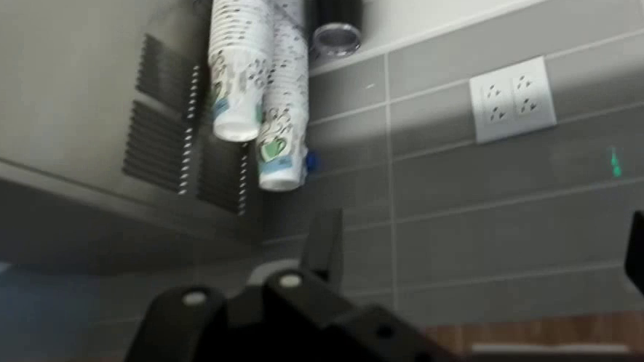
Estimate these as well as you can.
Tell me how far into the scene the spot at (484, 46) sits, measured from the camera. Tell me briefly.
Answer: Seen from the camera, the spot at (484, 46) lies at a depth of 0.806 metres.
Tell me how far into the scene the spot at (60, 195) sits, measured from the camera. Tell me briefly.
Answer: Seen from the camera, the spot at (60, 195) lies at a depth of 0.602 metres.
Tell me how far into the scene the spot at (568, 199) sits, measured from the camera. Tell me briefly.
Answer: Seen from the camera, the spot at (568, 199) lies at a depth of 0.670 metres.
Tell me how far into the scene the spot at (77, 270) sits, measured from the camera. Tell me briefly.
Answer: Seen from the camera, the spot at (77, 270) lies at a depth of 0.982 metres.
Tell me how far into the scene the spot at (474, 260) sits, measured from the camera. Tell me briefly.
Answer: Seen from the camera, the spot at (474, 260) lies at a depth of 0.720 metres.
